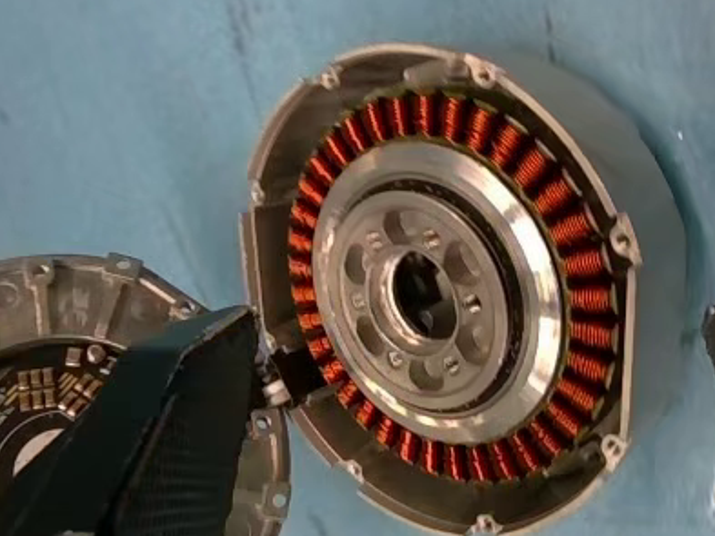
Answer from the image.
- What's the distance to point (452,355) from the camera position?
- 0.135 m
- Work out how far the motor housing at (448,289) is from the camera's viewpoint.
- 0.133 m
- distance camera point (433,80)
- 0.128 m
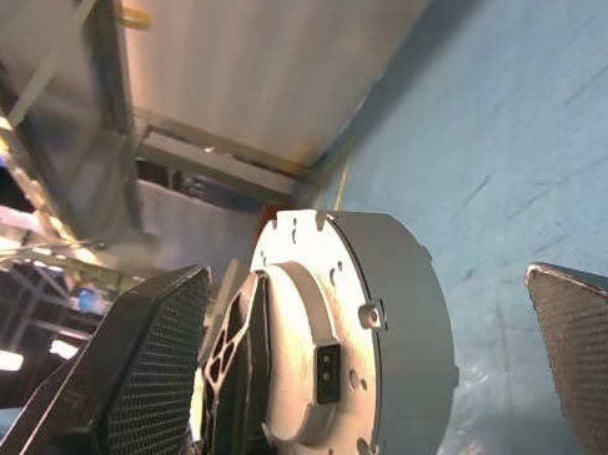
- What's the distance to the housing at (355,363) from the camera position?
- 0.110 m
- Work out how far point (371,217) is from the camera's viewpoint.
- 0.128 m
- distance camera point (9,105)
- 0.472 m
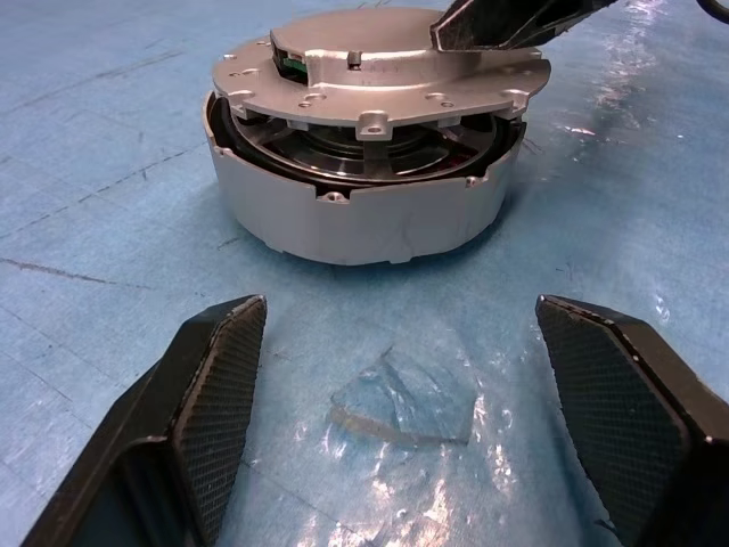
- What's the distance to point (414,162) from the camera position?
- 0.114 m
- Work out how far the spoked rotor at (365,149) is from the camera's viewpoint.
- 0.111 m
- distance camera the motor housing at (359,210)
- 0.109 m
